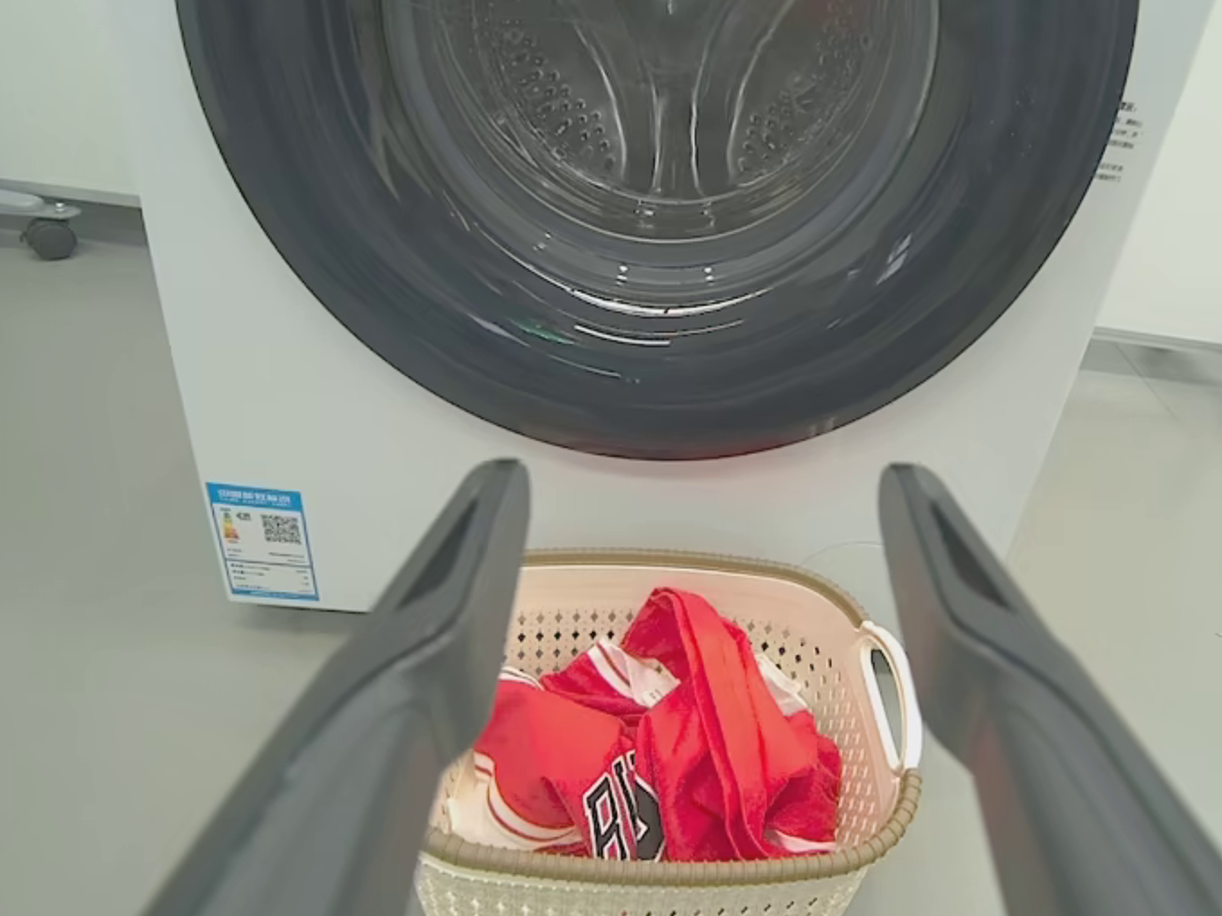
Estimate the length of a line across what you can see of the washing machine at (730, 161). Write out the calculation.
True size ~ 60.4 cm
Edge pixels: (135, 161), (1149, 161)
Size in pixels = 1149 - 135 = 1014 px
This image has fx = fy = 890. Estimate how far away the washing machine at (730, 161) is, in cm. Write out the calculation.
Distance from the camera = focal length * true size / size in pixels = 890 * 60.4 / 1014 = 53.0 cm
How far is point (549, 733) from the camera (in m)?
0.507
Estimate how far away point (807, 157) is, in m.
0.540
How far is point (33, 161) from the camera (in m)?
1.060
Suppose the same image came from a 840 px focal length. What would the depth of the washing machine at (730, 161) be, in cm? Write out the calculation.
Distance from the camera = focal length * true size / size in pixels = 840 * 60.4 / 1014 = 50.0 cm
